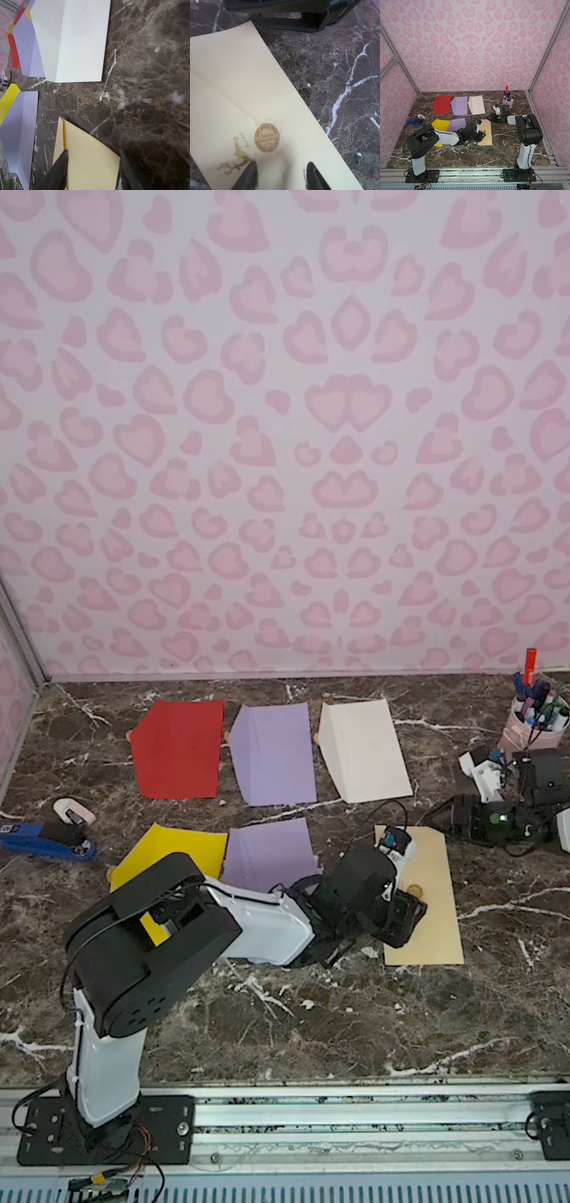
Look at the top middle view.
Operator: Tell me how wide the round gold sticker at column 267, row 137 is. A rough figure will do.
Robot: A grasp on the round gold sticker at column 267, row 137 requires a jaw opening of about 2 centimeters.
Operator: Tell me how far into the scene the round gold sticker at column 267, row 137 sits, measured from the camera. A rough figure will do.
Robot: From where the picture was taken, the round gold sticker at column 267, row 137 is about 10 centimeters away.
